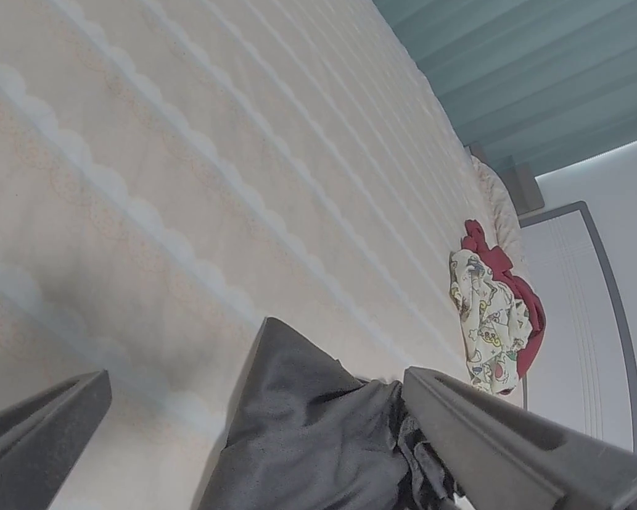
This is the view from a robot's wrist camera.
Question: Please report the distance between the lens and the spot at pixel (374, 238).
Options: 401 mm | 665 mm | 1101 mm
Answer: 401 mm

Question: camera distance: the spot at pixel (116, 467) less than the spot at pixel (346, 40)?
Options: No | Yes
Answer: Yes

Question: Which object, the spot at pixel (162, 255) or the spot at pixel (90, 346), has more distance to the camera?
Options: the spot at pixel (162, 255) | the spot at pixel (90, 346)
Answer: the spot at pixel (162, 255)

